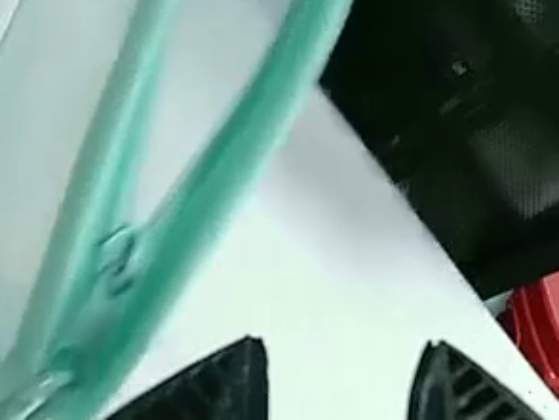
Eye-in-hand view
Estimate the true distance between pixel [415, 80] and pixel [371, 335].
About 8.9 inches

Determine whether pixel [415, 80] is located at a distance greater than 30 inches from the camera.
Nope

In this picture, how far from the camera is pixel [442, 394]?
About 4.7 inches

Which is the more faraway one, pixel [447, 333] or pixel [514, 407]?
Pixel [447, 333]

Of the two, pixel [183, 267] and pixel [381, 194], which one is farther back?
Pixel [381, 194]

